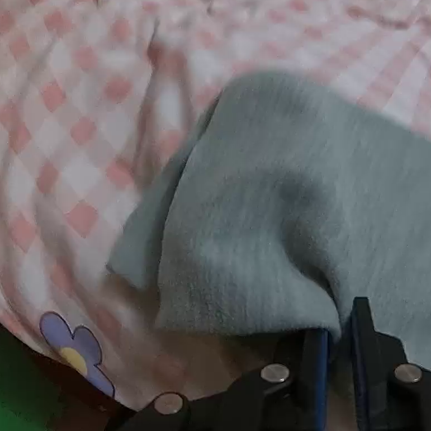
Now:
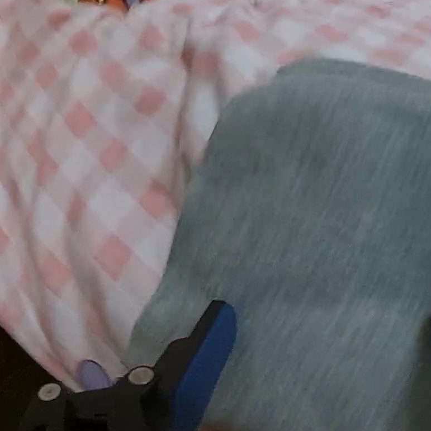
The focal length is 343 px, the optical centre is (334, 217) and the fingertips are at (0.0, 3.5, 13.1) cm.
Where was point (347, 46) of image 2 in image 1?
[286, 63]
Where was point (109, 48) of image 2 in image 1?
[83, 33]
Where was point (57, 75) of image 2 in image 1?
[30, 49]
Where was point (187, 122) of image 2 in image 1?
[155, 114]
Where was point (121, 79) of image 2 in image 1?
[93, 63]
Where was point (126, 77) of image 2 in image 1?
[97, 62]
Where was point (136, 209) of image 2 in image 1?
[102, 179]
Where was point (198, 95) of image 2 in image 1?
[166, 91]
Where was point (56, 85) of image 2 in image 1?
[29, 59]
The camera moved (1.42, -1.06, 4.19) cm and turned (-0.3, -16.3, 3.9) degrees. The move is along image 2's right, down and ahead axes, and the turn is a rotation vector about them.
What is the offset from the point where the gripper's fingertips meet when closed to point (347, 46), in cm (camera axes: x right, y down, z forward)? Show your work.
Same point in image 1: (286, 63)
Lens distortion: too large to triangulate
Depth ≈ 16.1 cm
Right of the camera ≈ 0.7 cm
Down from the camera ≈ -8.8 cm
From the fingertips = (right, down, depth) - fingertips = (0.7, -8.8, 16.1) - (0.0, 3.5, 13.1) = (0.7, -12.3, 3.0) cm
If I closed now, would that point be between the fingertips? no
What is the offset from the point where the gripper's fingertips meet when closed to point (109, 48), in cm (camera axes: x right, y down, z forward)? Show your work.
Same point in image 1: (83, 33)
Lens distortion: too large to triangulate
Depth ≈ 16.1 cm
Right of the camera ≈ -14.0 cm
Down from the camera ≈ -10.5 cm
From the fingertips = (right, down, depth) - fingertips = (-14.0, -10.5, 16.1) - (0.0, 3.5, 13.1) = (-14.0, -14.0, 3.0) cm
If I closed now, would that point be between the fingertips? no
